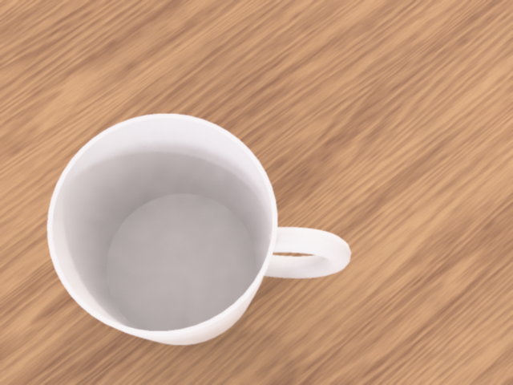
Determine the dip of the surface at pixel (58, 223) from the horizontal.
87°.

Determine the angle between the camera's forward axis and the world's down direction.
17°.

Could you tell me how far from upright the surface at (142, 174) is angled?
4°.

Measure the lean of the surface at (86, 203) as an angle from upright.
4°.

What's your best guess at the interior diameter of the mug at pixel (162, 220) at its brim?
8.3 cm.

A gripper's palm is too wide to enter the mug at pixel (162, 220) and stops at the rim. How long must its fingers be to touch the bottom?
8.5 cm.

